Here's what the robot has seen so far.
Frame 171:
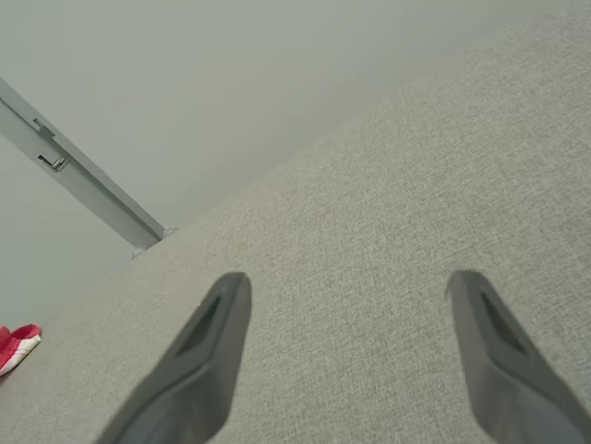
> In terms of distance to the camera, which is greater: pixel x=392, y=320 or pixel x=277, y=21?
pixel x=277, y=21
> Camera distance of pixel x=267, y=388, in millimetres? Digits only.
255
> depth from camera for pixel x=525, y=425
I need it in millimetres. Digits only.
68
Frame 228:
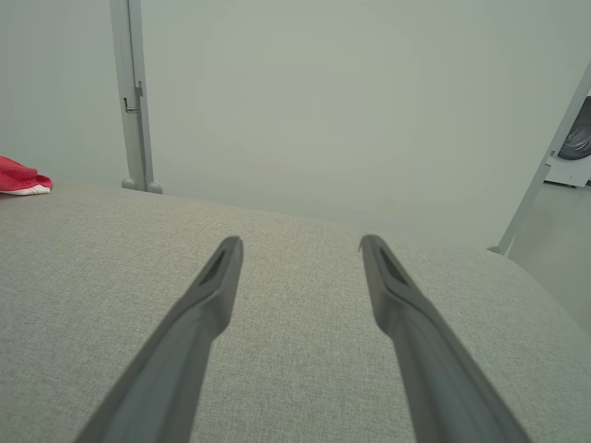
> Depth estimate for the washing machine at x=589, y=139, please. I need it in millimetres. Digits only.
2703
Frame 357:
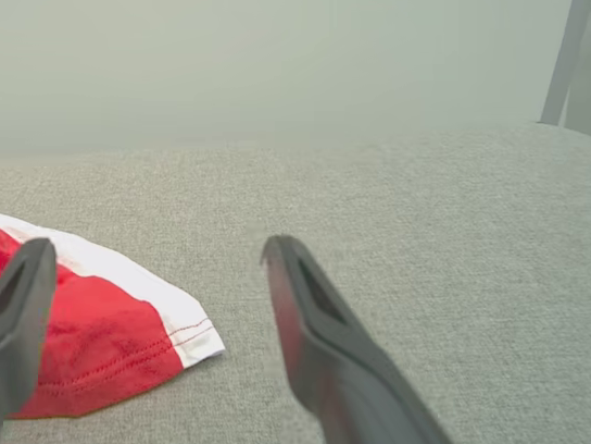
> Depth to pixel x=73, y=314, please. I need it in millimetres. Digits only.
217
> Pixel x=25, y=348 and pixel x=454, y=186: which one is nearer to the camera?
pixel x=25, y=348
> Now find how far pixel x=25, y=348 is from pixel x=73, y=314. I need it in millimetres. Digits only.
150
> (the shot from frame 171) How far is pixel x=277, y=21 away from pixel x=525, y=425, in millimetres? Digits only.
663
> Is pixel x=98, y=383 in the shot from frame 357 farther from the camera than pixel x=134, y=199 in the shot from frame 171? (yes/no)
No.
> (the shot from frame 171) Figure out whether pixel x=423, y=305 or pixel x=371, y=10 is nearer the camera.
pixel x=423, y=305
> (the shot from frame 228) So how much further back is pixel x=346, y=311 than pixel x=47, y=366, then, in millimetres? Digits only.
88
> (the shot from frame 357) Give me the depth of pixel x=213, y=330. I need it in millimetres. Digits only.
250
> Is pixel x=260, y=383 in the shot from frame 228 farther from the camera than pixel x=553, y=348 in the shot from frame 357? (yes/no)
No.
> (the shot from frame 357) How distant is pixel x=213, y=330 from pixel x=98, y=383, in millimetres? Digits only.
59
